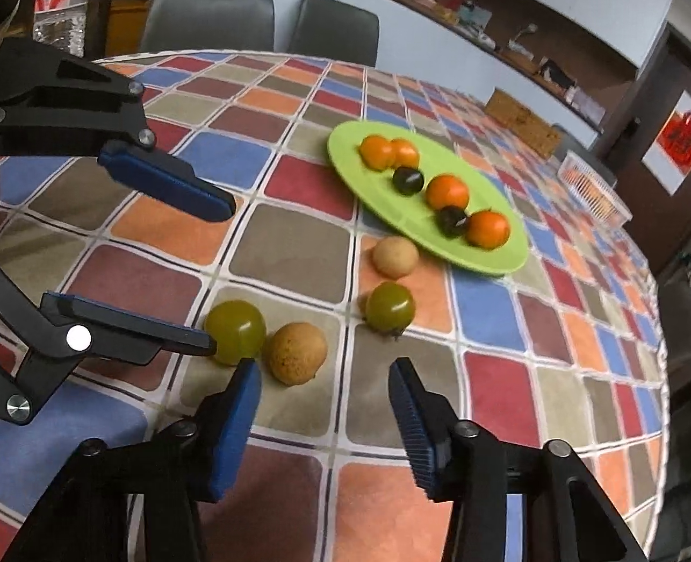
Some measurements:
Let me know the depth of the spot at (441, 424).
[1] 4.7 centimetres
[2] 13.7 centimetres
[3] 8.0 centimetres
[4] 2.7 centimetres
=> 3
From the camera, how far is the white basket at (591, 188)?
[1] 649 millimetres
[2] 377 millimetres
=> 1
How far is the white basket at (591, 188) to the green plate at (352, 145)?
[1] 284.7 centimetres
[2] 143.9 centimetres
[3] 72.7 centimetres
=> 3
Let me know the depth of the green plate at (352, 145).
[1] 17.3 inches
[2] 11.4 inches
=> 2
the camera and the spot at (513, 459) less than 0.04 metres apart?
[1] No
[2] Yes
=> 1
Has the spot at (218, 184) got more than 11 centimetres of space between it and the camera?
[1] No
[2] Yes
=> 2
